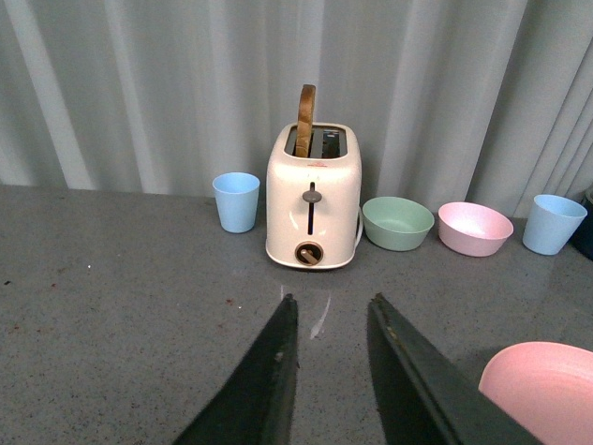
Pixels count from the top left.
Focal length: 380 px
1. In terms of depth, which comes first from the camera: the point at <311, 290> or the point at <154, 408>?
The point at <154, 408>
2. Work out whether the point at <533, 349> or the point at <481, 185> is the more distant one.
The point at <481, 185>
3. Pick the farther one: the point at <431, 412> or the point at <23, 326>.
The point at <23, 326>
4. Tell me how far into the scene the point at <167, 124> sits, measured from the camera. Report lengths in inches.
27.6in
5. Not the pixel distance, the real one: how far is the point at <481, 185> from the point at <431, 412>? Report lengths in inches.
29.7in
6. distance from the point at <311, 290> to the point at <154, 408>? Report lengths in inches.
9.7in
